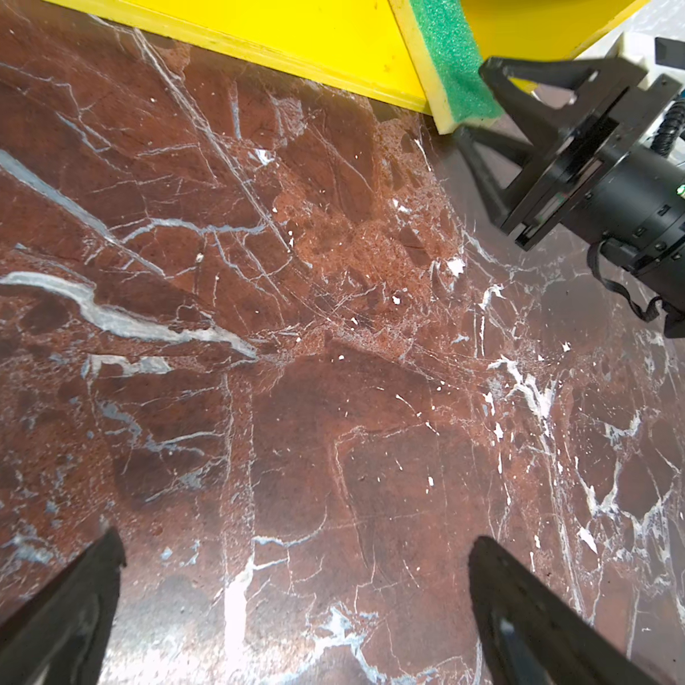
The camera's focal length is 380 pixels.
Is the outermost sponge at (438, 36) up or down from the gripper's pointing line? Up.
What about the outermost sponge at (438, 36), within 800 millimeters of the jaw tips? Yes.
